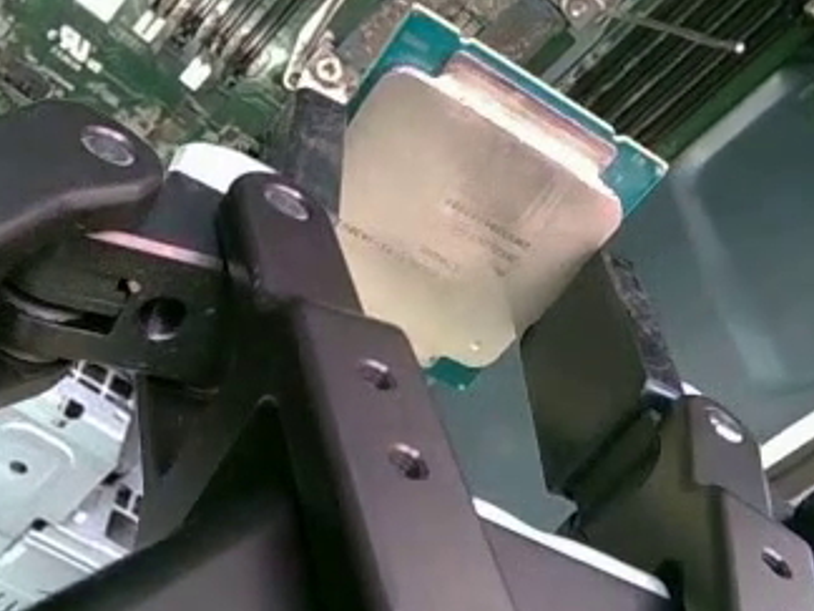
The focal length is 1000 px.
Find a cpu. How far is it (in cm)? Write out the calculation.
Location: (483, 212)
Opposite edges: (345, 130), (568, 281)
Span in the image = sqrt((568 - 345)**2 + (281 - 130)**2) = 269 px
Actual span ~ 4.1 cm
Depth = focal length * actual span / span in the image = 1000 * 4.1 / 269 = 15.2 cm
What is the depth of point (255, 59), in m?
0.336
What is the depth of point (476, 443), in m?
0.350
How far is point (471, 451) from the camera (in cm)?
35.0
